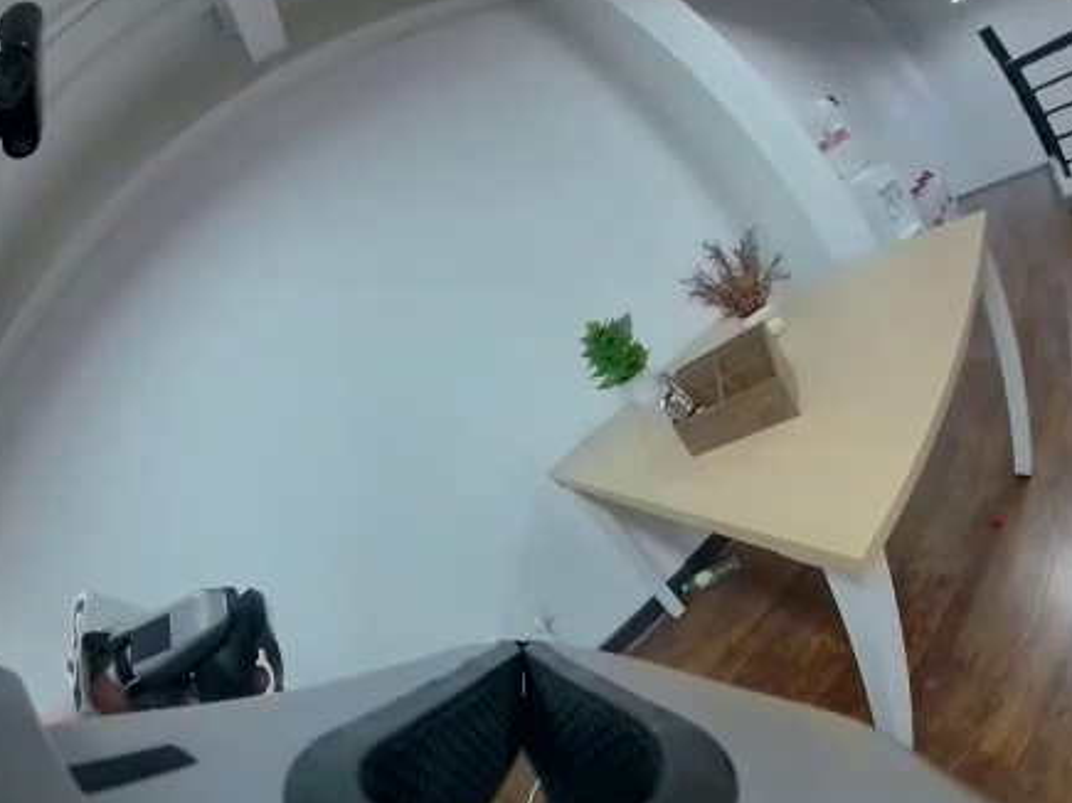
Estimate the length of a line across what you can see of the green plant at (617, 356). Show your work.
Physical size ≈ 18.3 cm
Endpoints: (604, 321), (626, 381)
Apparent size = sqrt((626 - 604)^2 + (381 - 321)^2) = 64 px
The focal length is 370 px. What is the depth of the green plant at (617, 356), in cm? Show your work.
Distance from the camera = focal length * physical size / apparent size = 370 * 18.3 / 64 = 105.8 cm
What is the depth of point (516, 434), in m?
1.215
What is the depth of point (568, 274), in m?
1.232
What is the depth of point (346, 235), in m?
1.069
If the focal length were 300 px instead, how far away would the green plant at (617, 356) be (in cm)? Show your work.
Distance from the camera = focal length * physical size / apparent size = 300 * 18.3 / 64 = 85.8 cm
